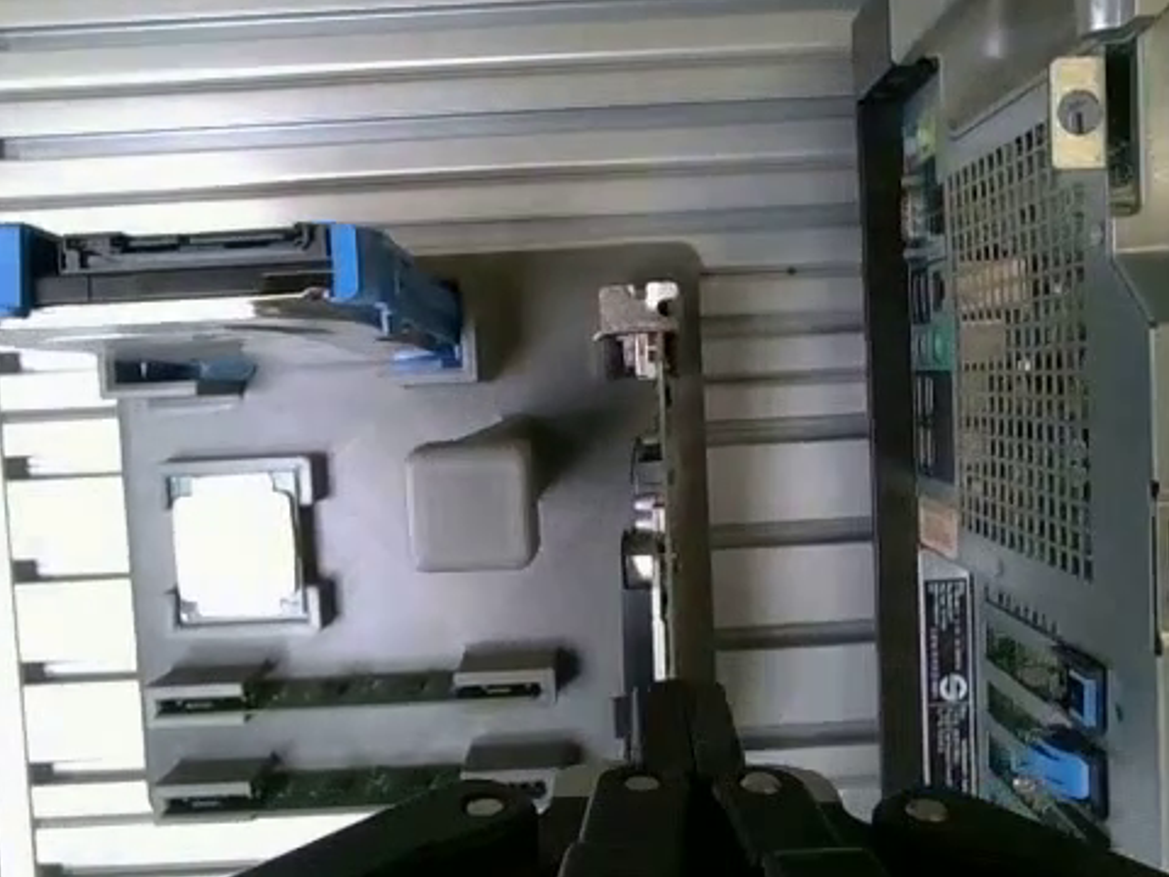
**Question:** I'd like the distance from the camera to the square silver processor chip. Report lengths in centimeters. Say it as you would aloud.
**Answer:** Thirty-four centimetres

**Question:** How wide is the square silver processor chip from the gripper's point of view in centimeters? Say it as you would aloud.
**Answer:** Five centimetres

